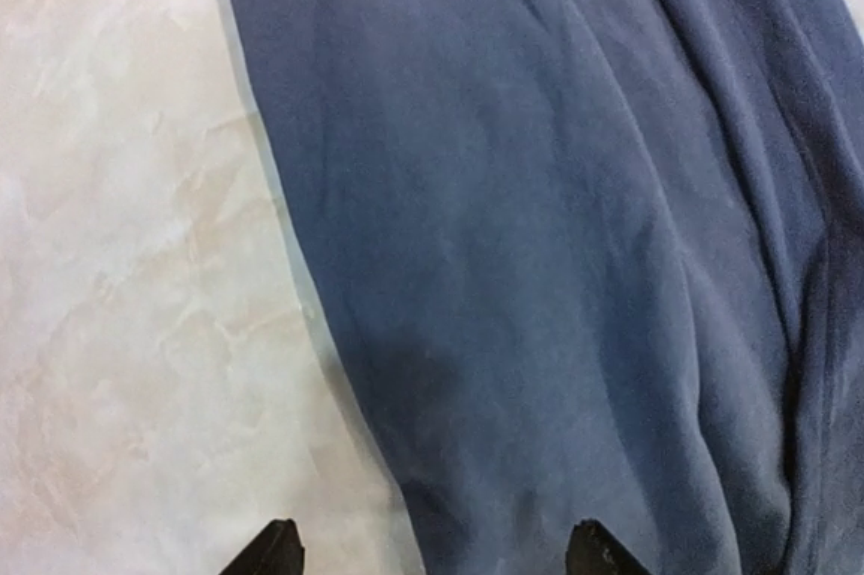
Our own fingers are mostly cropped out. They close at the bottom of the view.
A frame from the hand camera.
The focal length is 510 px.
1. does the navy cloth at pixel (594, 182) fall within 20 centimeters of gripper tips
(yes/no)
yes
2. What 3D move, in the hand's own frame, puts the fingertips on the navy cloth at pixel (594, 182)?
4.5 centimeters to the right, 5.6 centimeters up, 7.5 centimeters forward
